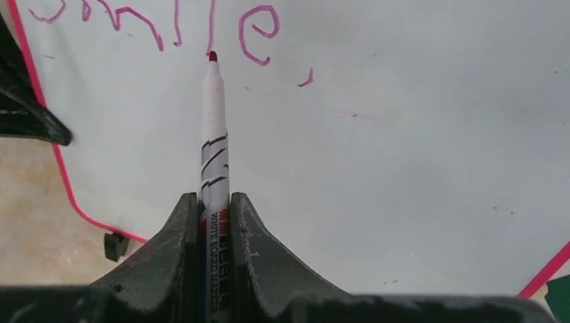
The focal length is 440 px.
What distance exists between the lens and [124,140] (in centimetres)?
31.0

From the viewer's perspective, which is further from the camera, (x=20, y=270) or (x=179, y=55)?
(x=20, y=270)

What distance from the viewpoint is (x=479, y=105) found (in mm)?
228

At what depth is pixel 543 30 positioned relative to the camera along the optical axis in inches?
7.79

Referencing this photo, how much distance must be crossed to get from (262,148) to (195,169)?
0.196ft

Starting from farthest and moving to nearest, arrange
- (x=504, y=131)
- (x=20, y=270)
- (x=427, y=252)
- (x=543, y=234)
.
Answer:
(x=20, y=270) → (x=427, y=252) → (x=543, y=234) → (x=504, y=131)

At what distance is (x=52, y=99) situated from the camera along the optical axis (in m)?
0.296

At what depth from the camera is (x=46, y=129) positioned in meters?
0.308

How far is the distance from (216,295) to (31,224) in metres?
0.393

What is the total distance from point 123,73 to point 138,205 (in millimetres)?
128

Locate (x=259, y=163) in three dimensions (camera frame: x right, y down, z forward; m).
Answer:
(-0.018, 0.001, 0.292)

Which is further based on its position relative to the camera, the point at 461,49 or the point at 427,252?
the point at 427,252

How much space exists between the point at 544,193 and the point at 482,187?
0.029 m

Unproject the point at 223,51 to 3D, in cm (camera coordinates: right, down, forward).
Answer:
(-3.6, -6.3, 24.6)

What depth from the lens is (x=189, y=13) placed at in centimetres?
23.4

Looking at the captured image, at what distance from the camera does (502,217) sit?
27.0cm

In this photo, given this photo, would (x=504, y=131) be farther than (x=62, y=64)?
No

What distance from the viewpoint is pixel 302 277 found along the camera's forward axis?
0.263 feet

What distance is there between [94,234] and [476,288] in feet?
1.076

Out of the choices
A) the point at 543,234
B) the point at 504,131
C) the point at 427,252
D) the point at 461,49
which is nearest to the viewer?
the point at 461,49

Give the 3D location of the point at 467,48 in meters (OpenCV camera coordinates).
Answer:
(0.084, -0.053, 0.212)

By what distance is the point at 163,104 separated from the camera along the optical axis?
280mm

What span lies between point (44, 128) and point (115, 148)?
0.181 feet
